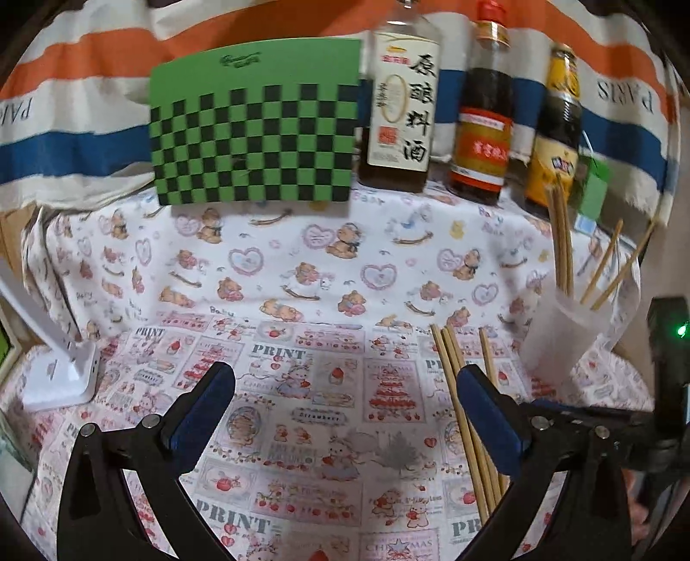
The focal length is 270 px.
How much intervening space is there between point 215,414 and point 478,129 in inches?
11.99

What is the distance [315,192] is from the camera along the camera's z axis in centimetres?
19.5

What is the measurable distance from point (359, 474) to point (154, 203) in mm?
305

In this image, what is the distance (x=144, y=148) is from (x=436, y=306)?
39.3 cm

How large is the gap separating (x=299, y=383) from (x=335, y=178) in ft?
0.573

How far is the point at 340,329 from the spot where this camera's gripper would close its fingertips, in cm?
16.0

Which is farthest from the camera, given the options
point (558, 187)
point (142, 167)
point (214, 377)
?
point (142, 167)

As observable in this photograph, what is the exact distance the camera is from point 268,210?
0.221 metres

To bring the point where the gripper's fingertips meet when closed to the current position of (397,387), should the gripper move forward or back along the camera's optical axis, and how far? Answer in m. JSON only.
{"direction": "forward", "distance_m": 0.095}

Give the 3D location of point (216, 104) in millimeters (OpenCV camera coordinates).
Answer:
(-95, -137, 146)

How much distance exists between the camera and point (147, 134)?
0.202m

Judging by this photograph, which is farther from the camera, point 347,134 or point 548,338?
point 548,338

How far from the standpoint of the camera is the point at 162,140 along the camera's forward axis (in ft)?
0.512

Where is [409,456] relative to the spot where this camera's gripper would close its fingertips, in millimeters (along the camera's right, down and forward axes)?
(50, 93, 37)

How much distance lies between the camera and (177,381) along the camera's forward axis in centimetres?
20.4

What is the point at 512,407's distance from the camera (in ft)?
0.224

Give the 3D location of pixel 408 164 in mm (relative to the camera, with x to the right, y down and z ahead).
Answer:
(62, -118, 229)

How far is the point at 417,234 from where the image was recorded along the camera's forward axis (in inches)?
9.45

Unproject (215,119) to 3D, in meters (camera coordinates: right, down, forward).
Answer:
(-0.097, -0.127, 0.153)

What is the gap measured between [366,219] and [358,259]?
41mm

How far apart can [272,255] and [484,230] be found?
0.211 meters

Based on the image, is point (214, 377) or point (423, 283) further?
point (423, 283)

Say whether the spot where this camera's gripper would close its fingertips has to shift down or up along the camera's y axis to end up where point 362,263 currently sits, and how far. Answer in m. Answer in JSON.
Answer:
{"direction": "up", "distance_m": 0.058}

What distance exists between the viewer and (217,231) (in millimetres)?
230

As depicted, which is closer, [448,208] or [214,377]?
[214,377]

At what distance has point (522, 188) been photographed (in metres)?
0.304

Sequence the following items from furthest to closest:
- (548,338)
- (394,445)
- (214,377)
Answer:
(548,338), (394,445), (214,377)
